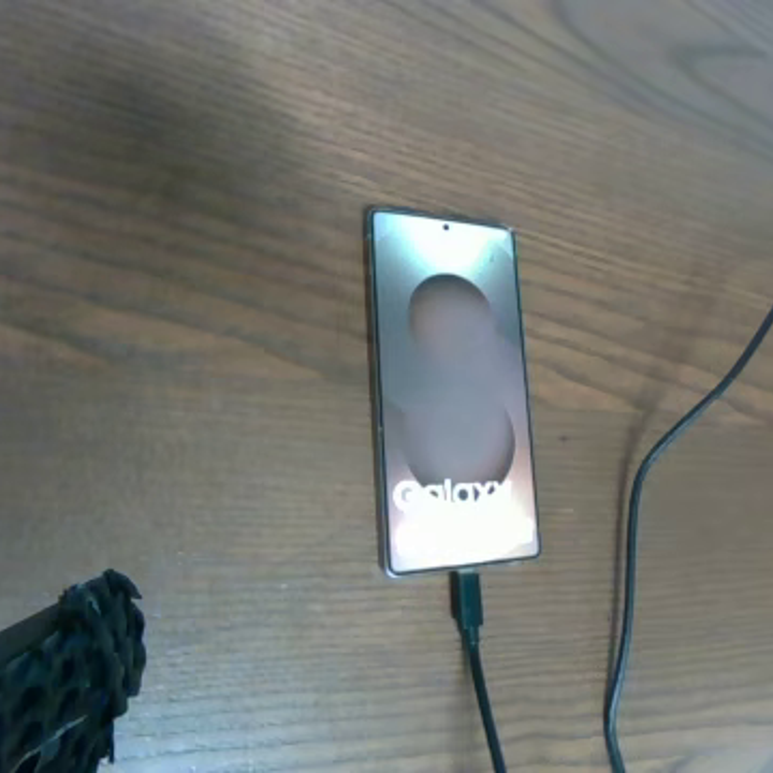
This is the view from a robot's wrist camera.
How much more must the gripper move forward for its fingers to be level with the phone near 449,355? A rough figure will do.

Around 23 centimeters to go.

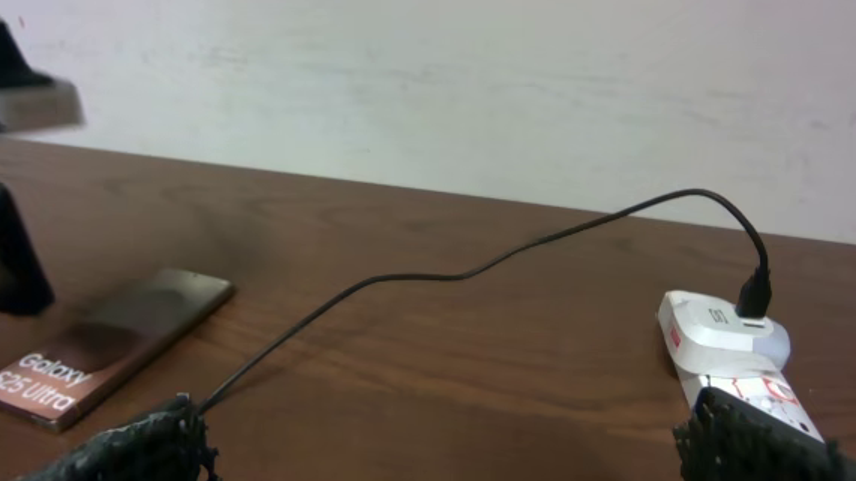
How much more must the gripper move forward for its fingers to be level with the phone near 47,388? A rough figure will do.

Around 17 centimeters to go.

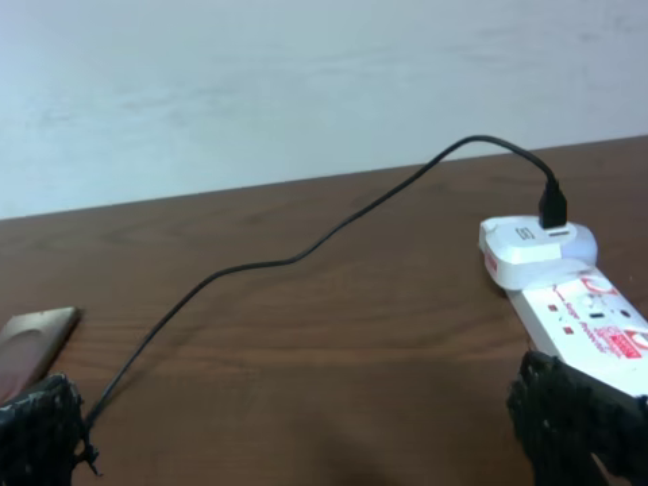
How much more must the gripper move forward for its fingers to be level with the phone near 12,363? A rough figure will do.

Around 23 centimeters to go.

